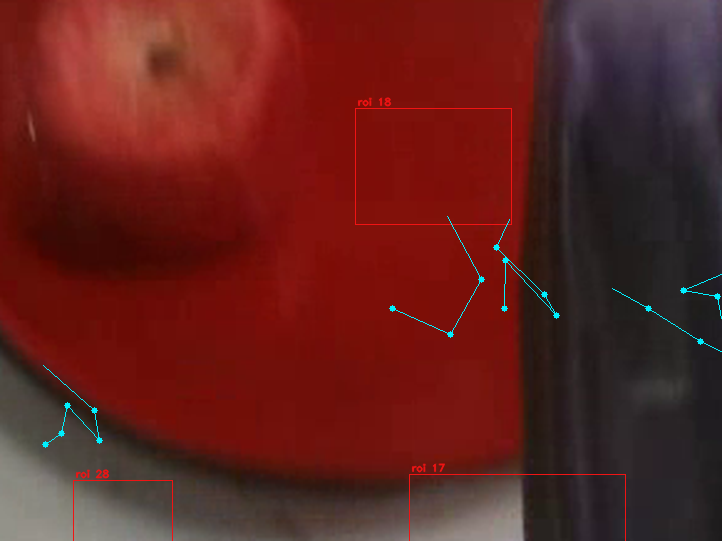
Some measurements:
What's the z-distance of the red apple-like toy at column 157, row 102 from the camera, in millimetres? 391 mm.
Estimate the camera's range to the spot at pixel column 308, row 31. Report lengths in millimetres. 473 mm.
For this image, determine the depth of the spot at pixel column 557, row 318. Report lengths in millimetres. 174 mm.
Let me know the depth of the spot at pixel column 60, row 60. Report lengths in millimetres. 397 mm.
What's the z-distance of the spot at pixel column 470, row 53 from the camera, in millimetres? 469 mm.
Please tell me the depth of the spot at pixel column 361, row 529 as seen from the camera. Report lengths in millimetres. 396 mm.
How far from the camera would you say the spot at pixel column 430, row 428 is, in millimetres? 399 mm.
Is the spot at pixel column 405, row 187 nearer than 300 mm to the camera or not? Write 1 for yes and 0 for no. 0
